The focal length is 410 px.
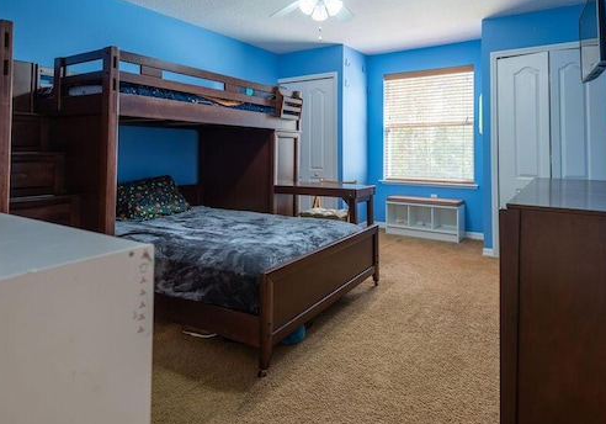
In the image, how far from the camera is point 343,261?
273 cm

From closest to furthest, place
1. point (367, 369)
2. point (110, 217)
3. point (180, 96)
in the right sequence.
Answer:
1. point (367, 369)
2. point (110, 217)
3. point (180, 96)

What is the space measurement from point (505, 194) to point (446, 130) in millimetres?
1367

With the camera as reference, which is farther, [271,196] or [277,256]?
[271,196]

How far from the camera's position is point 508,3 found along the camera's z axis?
149 inches

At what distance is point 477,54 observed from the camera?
4993 mm

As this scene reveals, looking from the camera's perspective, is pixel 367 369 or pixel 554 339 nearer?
pixel 554 339

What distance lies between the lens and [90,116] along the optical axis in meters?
2.58

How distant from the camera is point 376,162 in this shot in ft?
19.0

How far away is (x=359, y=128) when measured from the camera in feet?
18.3

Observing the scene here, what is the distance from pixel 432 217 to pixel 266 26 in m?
2.93

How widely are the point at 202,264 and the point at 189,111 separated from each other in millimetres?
1290

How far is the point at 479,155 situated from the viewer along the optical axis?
5.08 m

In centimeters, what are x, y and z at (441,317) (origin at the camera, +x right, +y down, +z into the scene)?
(88, 67, 271)

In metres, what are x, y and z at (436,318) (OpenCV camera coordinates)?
(0.84, 0.67, 2.69)

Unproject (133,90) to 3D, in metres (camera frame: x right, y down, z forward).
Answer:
(-1.12, -0.80, 2.65)

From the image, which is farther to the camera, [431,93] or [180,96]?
[431,93]

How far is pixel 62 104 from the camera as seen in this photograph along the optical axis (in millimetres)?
2712

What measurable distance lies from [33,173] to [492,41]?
4231mm

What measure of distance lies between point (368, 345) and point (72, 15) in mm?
3340

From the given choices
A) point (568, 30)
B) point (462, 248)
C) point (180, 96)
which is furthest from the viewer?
point (462, 248)

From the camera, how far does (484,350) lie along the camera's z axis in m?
2.27

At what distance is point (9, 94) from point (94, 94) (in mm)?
667
